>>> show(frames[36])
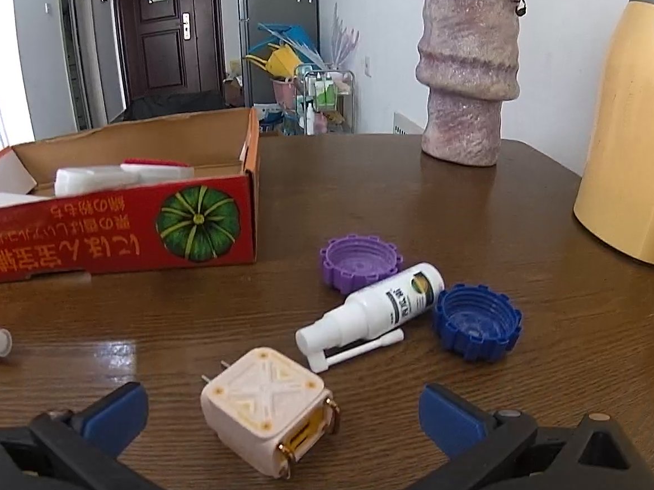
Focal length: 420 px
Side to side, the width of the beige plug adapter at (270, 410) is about 0.051 m.
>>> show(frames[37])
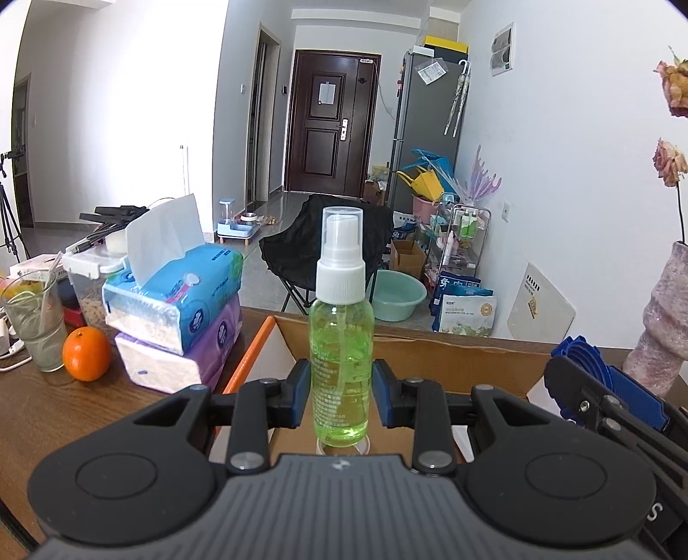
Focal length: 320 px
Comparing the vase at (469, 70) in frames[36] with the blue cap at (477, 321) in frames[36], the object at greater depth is the vase.
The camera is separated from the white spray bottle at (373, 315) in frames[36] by 0.219 m.
